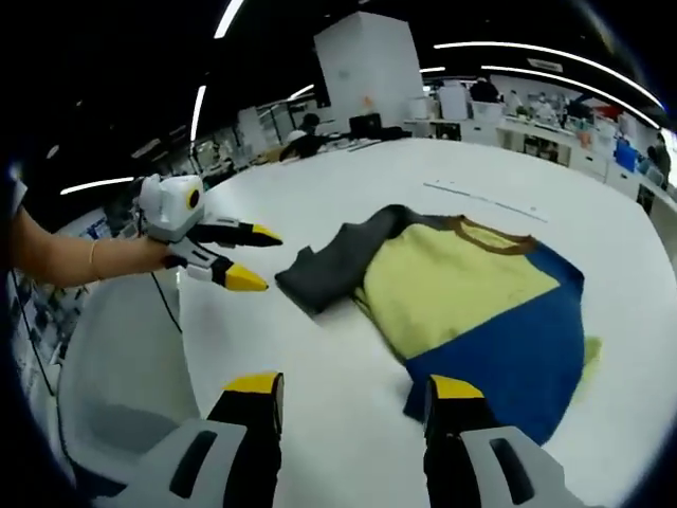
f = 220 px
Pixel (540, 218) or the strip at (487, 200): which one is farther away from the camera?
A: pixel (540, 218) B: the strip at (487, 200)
B: the strip at (487, 200)
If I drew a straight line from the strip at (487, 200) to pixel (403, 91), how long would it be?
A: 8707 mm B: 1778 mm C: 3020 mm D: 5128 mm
C: 3020 mm
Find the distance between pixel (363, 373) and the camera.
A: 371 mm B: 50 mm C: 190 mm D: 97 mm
C: 190 mm
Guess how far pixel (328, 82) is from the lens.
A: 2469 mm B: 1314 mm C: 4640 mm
A: 2469 mm
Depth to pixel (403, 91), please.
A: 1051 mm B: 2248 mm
B: 2248 mm
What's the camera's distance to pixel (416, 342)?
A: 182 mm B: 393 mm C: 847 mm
A: 182 mm
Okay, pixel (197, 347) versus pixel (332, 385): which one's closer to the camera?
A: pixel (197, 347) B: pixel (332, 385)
B: pixel (332, 385)
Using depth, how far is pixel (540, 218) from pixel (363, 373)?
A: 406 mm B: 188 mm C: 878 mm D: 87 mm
A: 406 mm
